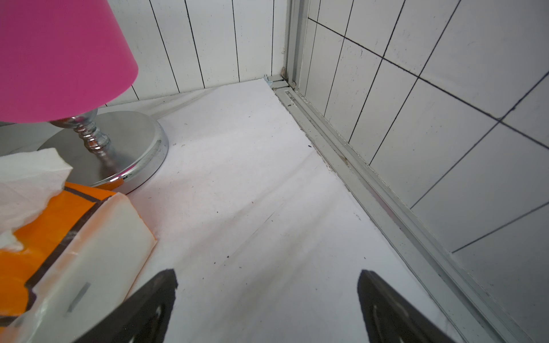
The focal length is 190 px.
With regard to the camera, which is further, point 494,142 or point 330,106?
point 330,106

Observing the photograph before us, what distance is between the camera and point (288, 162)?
265mm

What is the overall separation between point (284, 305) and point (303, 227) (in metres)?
0.070

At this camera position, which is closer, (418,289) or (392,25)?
(418,289)

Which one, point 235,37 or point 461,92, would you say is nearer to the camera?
point 461,92

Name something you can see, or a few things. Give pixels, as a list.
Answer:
- pink plastic goblet [59,59]

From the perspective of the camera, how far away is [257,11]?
36.2cm

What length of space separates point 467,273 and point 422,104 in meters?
0.173

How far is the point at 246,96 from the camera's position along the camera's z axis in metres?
0.372

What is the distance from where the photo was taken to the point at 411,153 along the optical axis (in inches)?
10.00

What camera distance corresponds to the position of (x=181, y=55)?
0.360 m

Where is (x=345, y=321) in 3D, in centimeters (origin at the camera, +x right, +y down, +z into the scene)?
(6.1, 11.0, 15.1)

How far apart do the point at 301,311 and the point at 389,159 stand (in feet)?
0.752

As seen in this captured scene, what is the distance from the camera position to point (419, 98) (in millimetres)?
231

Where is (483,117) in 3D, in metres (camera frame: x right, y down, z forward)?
(0.207, -0.048, 0.185)

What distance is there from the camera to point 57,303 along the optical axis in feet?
0.337

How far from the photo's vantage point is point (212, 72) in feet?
1.302

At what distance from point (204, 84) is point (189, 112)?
0.338 ft
